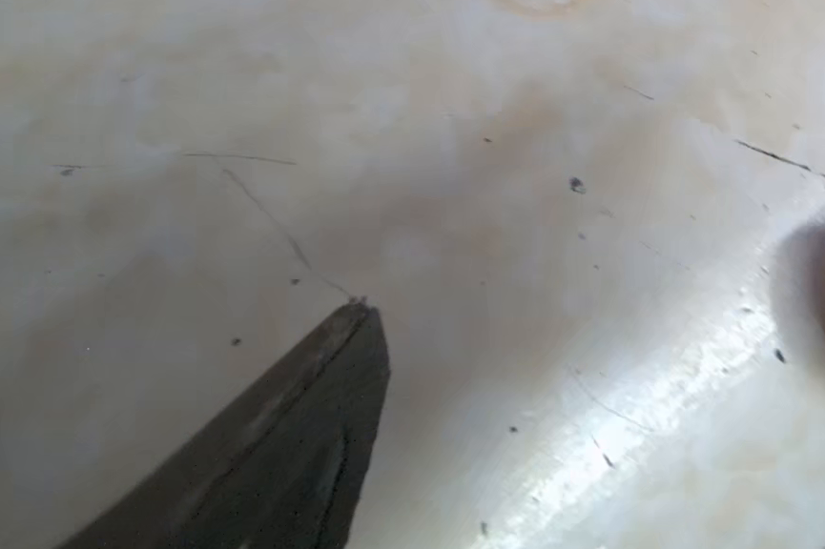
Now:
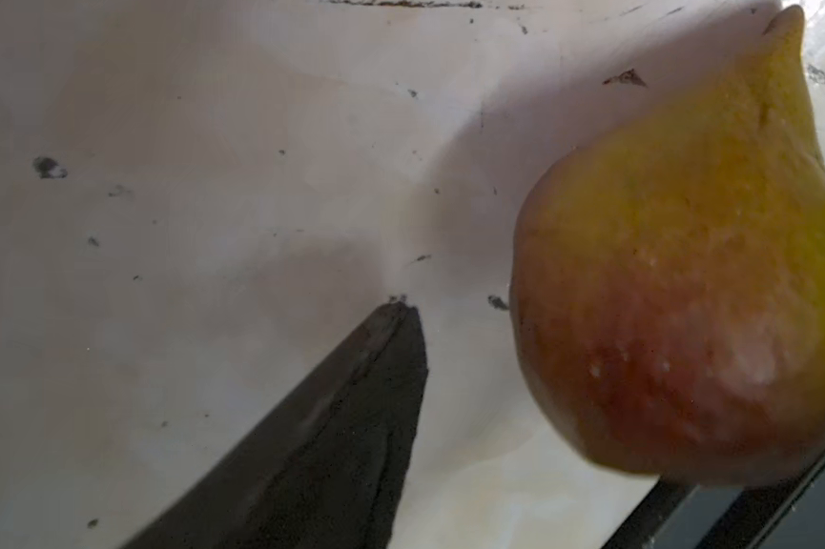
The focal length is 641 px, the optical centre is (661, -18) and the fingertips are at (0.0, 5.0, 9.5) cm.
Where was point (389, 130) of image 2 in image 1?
[747, 223]
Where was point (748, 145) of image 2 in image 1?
out of view
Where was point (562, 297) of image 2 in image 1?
out of view
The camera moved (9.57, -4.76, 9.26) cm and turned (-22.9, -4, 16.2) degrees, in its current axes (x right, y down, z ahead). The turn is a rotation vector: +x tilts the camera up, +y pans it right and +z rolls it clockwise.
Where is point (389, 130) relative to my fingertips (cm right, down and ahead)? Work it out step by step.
Same point in image 1: (747, 223)
Lens distortion: small
Without the rotation = (747, 223) rotated by (22.9, 4, -16.2) degrees = (813, -77)
Disparity in x = 813 - 389 = 424 px
Pixels from centre = 813 - 661 = 152 px
Depth = (focal length * move right - pixels from centre * move ahead) / disparity = (641 * 9.57 - 152 * 9.26) / 424 = (6134.37 - 1407.52) / 424 = 4726.85 / 424 = 11.1 cm
Right of the camera ~ -4.7 cm
Down from the camera ~ 2.4 cm
Offset = (right, down, depth) - fingertips = (-4.7, 2.4, 11.1) - (0.0, 5.0, 9.5) = (-4.7, -2.6, 1.6) cm
Between the fingers? no
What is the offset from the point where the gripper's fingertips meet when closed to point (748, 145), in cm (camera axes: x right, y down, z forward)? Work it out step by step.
Same point in image 1: out of view, so can't triangulate
Depth by eye ~ 8.7 cm
Right of the camera = (x - centre x) * depth / focal length = (748 - 661) * 8.7 / 641 = 1.2 cm
Down from the camera = (y - centre y) * depth / focal length = (145 - (-18)) * 8.7 / 641 = 2.2 cm
Offset = (right, down, depth) - fingertips = (1.2, 2.2, 8.7) - (0.0, 5.0, 9.5) = (1.2, -2.8, -0.8) cm
Between the fingers? no
